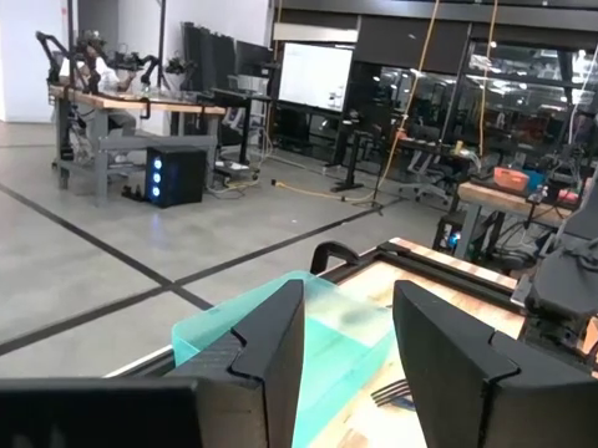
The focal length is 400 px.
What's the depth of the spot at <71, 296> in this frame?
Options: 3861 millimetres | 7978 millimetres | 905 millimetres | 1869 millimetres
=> 1869 millimetres
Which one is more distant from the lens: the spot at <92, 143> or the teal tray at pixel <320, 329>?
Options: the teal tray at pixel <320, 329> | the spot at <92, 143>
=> the spot at <92, 143>
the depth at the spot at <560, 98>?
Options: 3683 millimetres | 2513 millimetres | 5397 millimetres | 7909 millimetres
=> 3683 millimetres
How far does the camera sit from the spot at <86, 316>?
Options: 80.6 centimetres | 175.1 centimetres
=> 175.1 centimetres
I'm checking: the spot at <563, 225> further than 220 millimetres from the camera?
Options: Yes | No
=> Yes
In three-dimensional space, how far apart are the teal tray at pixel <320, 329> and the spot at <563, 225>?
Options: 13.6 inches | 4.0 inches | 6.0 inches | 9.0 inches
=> 13.6 inches
